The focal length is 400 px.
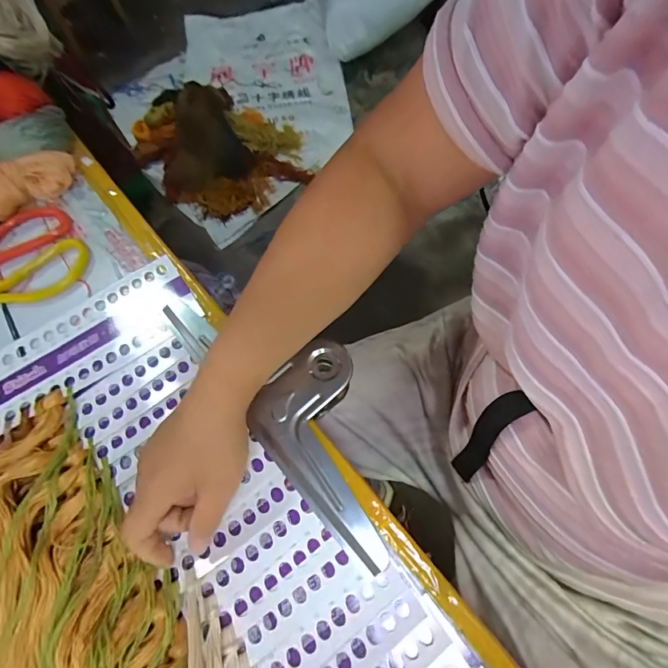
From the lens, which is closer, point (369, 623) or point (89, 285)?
point (369, 623)

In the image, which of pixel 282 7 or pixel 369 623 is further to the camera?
pixel 282 7

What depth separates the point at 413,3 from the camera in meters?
1.249

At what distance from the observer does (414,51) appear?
1348 millimetres

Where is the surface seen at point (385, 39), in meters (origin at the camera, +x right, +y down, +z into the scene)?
(0.167, -0.963, 1.305)

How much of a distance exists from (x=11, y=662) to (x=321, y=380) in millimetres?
284

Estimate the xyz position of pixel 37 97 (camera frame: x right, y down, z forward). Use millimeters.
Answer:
(-325, -258, 437)

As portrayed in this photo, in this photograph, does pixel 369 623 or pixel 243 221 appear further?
pixel 243 221

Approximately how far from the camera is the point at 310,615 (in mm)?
296

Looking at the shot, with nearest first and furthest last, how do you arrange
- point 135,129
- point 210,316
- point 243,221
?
point 210,316 < point 243,221 < point 135,129

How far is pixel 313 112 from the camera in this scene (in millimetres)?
1277

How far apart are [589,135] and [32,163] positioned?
1.639 feet

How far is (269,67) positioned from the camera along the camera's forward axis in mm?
1387

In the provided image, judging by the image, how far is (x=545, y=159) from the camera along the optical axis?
8.84 inches

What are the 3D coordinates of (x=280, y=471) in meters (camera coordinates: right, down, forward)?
(-0.044, 0.115, 0.333)

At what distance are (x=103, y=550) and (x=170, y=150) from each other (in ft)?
3.867

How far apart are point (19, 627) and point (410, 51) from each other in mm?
1639

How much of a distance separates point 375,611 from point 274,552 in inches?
3.40

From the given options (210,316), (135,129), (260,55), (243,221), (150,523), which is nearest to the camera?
(150,523)

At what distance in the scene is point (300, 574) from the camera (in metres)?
0.306

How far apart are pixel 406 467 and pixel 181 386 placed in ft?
0.899

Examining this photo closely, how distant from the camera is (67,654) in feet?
0.857

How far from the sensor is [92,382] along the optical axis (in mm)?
366
